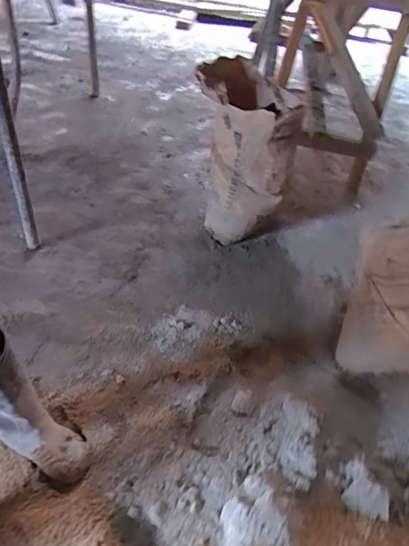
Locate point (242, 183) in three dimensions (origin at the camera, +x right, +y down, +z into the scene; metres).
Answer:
(0.131, -0.310, 1.508)

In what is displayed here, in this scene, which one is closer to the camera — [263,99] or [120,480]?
[120,480]

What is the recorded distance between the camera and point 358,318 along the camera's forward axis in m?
1.239

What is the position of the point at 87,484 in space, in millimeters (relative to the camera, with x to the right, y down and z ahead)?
(-239, 430, 884)

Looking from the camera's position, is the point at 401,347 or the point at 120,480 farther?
the point at 401,347

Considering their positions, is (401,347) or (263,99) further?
(263,99)

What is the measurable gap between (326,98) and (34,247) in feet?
5.723

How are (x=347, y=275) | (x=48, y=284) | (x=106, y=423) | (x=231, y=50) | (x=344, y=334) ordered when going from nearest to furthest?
(x=106, y=423) → (x=344, y=334) → (x=48, y=284) → (x=347, y=275) → (x=231, y=50)

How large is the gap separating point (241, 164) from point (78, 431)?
93.6cm

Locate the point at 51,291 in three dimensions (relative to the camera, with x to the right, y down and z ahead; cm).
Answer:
(-48.7, 5.8, 138.0)

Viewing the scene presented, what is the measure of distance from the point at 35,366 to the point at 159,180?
0.967 metres

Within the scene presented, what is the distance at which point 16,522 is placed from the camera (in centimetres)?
86.3

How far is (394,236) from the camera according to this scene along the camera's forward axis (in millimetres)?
1424

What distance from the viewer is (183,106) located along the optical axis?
7.520ft

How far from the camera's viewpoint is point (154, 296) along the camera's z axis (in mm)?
1426

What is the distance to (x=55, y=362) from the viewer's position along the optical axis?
47.67 inches

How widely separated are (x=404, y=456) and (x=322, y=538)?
1.198 feet

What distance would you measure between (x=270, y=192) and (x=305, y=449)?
2.774 feet

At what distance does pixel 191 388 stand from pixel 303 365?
1.128 ft

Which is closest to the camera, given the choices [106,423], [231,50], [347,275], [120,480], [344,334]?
[120,480]

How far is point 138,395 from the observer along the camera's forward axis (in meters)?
1.152

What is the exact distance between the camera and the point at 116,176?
181.3 cm

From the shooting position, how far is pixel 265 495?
0.794 m
